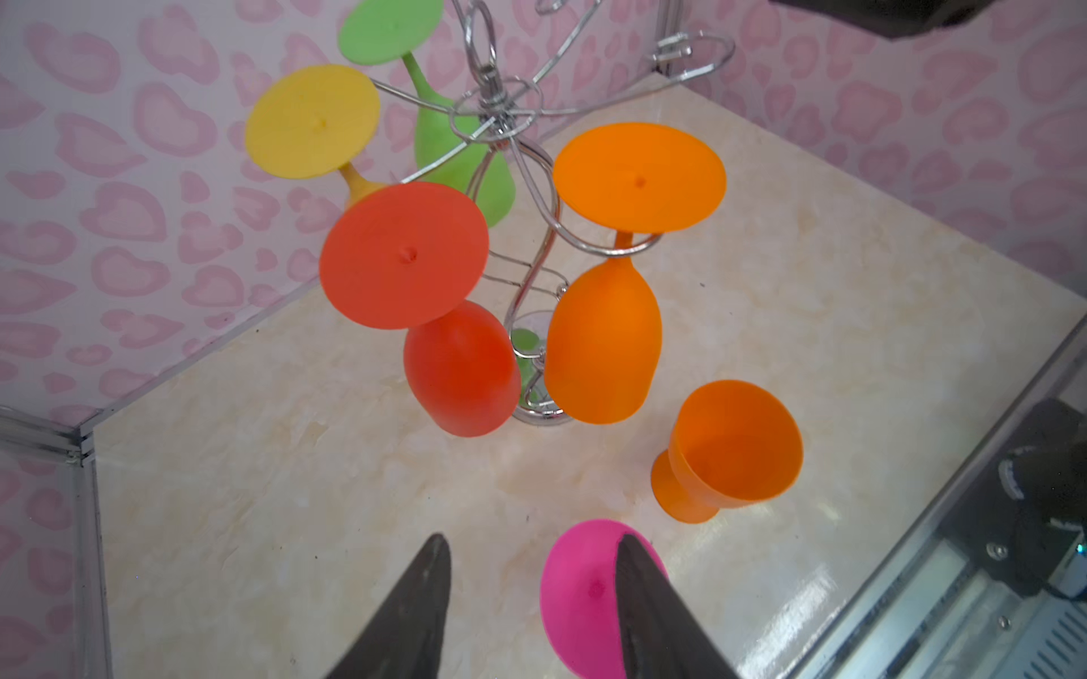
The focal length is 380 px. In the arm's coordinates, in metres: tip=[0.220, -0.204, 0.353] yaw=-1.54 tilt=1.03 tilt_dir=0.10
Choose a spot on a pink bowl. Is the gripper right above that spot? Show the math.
Pink bowl: pixel (579, 614)
Going straight down, the gripper lands at: (555, 582)
Gap right in the picture ≈ 0.015 m
Gap up in the picture ≈ -0.015 m
Picture right, in the arm's axes = (cos(yaw), sin(yaw)) = (cos(-1.54), sin(-1.54)) = (0.031, -1.000)
Picture up, in the arm's axes = (-sin(yaw), cos(yaw)) = (1.000, 0.031)
Move = gap right · picture right + gap up · picture up = 0.015 · (0.031, -1.000) + (-0.015) · (1.000, 0.031) = (-0.015, -0.015) m
New position = tip + move = (0.220, -0.204) + (-0.015, -0.015) = (0.205, -0.219) m
Distance to move = √((-0.015)² + (-0.015)²) = 0.021 m
Lined up (within 0.02 m)? 0.021 ≥ 0.02, so no
